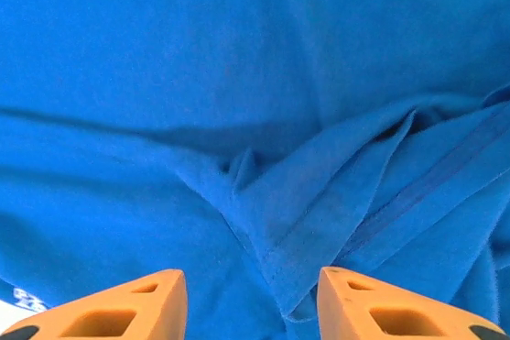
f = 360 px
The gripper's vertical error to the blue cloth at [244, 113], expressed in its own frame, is 9mm up.
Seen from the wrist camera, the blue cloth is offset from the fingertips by 4mm to the left.
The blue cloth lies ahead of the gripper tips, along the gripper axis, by 110mm.
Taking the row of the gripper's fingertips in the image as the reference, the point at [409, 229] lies above it.
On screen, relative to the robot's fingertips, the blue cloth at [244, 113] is higher.
